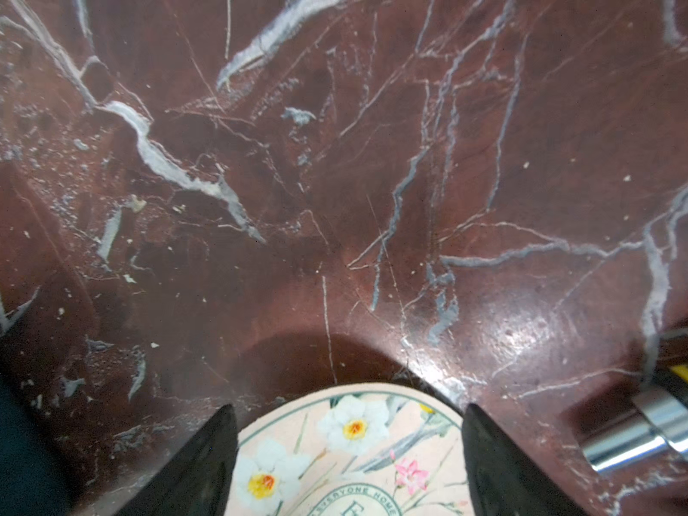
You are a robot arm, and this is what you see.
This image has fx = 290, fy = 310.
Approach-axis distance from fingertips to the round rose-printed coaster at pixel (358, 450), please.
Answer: 0.9 inches.
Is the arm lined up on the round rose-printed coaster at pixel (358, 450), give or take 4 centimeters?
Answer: No.
